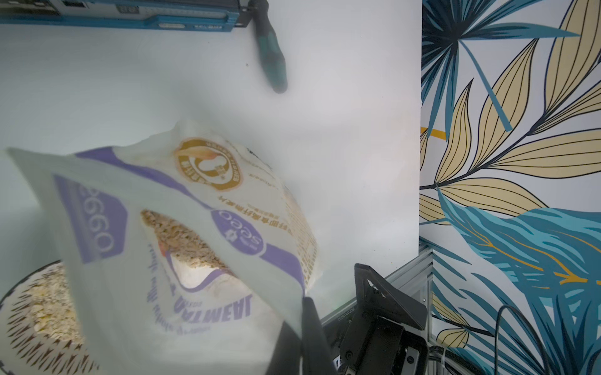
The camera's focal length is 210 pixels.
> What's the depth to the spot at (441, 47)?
Looks like 453 mm.
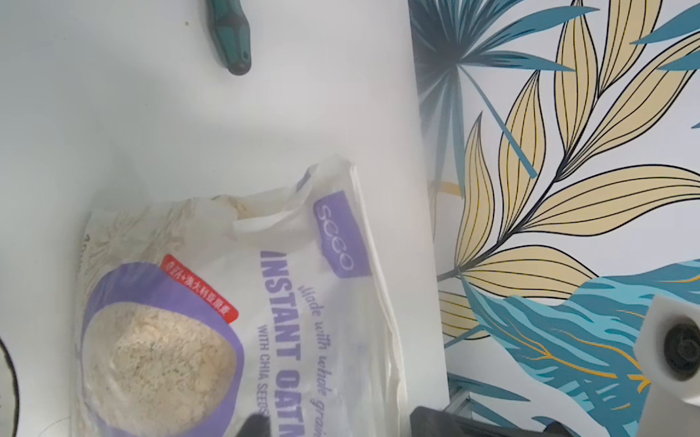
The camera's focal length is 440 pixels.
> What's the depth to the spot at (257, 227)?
Looks like 174 mm.
